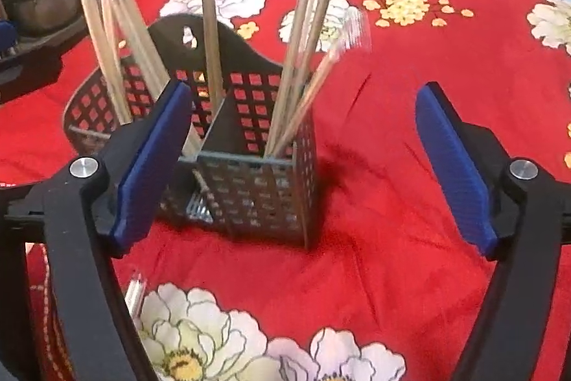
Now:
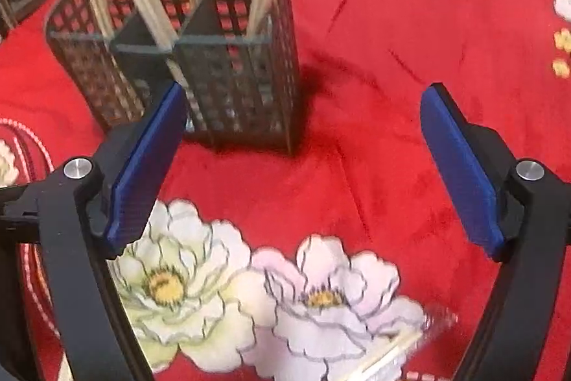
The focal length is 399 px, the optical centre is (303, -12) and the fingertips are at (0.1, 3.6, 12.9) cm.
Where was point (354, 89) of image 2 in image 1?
[370, 186]
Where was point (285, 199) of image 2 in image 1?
[301, 294]
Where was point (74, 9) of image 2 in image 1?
[92, 98]
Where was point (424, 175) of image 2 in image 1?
[435, 274]
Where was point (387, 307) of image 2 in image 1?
out of view
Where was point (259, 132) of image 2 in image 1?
[277, 228]
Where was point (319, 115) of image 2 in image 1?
[336, 213]
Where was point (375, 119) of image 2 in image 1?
[390, 219]
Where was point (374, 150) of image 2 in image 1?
[388, 249]
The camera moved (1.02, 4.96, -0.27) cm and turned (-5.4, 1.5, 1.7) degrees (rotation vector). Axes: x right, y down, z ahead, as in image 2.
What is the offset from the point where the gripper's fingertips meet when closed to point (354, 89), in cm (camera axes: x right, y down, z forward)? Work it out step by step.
Same point in image 1: (370, 186)
Lens distortion: too large to triangulate
Depth by eye: about 30.9 cm
Right of the camera: about 4.1 cm
Down from the camera: about 8.1 cm
Offset = (right, down, depth) - fingertips = (4.1, 8.1, 30.9) - (0.1, 3.6, 12.9) = (4.0, 4.5, 18.0) cm
Would closing now pinch that exact spot? no
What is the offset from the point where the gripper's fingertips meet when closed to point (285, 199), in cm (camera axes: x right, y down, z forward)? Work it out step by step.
Same point in image 1: (301, 294)
Lens distortion: too large to triangulate
Depth by eye: about 23.9 cm
Right of the camera: about -1.2 cm
Down from the camera: about 14.0 cm
Offset = (right, down, depth) - fingertips = (-1.2, 14.0, 23.9) - (0.1, 3.6, 12.9) = (-1.3, 10.4, 11.0) cm
Would closing now pinch that exact spot? no
